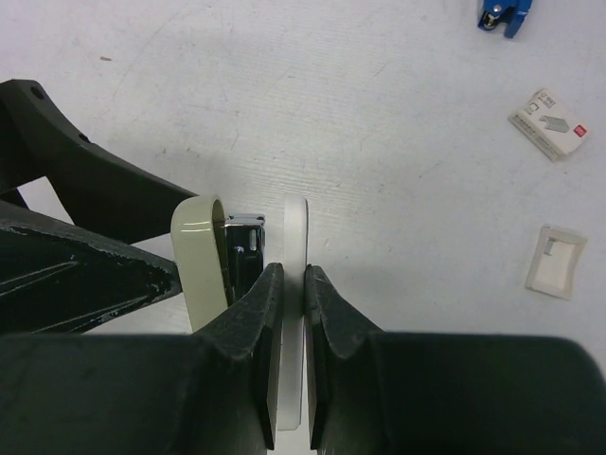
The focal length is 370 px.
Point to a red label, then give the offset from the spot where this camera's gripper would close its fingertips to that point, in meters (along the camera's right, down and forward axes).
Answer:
[580, 131], offset (0.225, -0.094, 0.143)

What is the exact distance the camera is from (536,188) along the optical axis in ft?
1.02

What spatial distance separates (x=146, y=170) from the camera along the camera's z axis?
0.35 meters

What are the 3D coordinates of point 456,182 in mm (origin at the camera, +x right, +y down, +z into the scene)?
(133, -37, 317)

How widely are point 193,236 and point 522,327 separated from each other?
29.2 cm

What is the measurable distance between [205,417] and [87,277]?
0.12m

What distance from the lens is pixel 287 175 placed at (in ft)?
1.10

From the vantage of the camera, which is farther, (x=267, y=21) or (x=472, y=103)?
(x=267, y=21)

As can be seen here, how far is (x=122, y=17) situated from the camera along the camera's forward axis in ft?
1.19

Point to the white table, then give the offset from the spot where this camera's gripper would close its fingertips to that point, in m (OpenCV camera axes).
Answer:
(398,114), offset (0.088, -0.117, 0.177)

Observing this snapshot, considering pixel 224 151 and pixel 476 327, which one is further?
pixel 224 151

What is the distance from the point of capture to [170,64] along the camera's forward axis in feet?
1.16

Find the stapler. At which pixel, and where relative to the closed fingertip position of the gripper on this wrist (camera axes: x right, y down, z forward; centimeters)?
[200, 256], offset (-3.4, -0.8, -1.4)

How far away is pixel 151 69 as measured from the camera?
0.35 metres

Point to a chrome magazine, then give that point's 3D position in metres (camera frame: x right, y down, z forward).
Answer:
(244, 247), at (-0.021, 0.008, 0.143)

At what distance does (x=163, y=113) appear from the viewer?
0.35 metres

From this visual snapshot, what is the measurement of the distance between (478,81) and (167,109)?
283 mm

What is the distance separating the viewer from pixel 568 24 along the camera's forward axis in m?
0.31

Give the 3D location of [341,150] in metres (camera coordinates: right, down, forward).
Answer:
(0.036, -0.067, 0.330)

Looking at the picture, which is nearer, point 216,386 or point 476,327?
point 216,386

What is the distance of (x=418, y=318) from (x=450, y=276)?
0.04 m
